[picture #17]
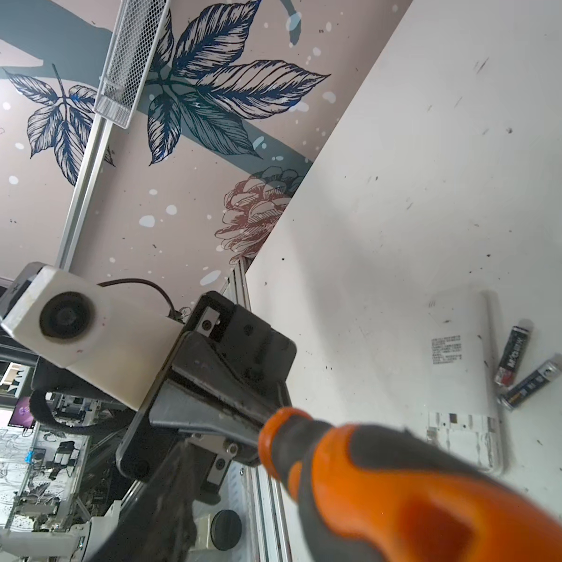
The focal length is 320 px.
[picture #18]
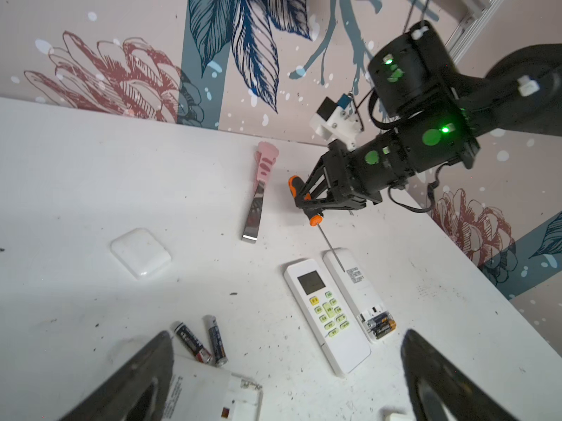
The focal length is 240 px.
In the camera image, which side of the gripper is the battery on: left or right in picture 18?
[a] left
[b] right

a

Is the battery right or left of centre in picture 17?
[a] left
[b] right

b

